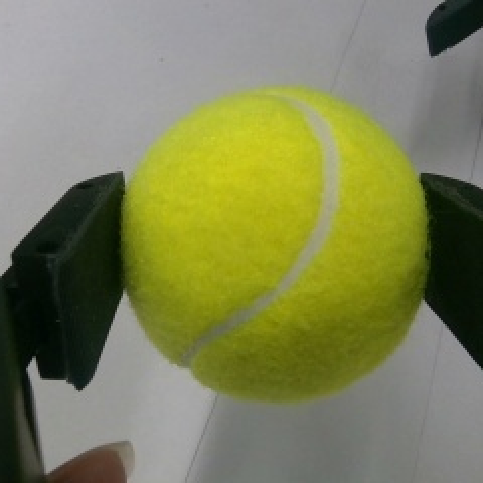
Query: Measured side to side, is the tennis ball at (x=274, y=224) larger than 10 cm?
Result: No.
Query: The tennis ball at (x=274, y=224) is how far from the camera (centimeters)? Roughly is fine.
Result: 8 cm.
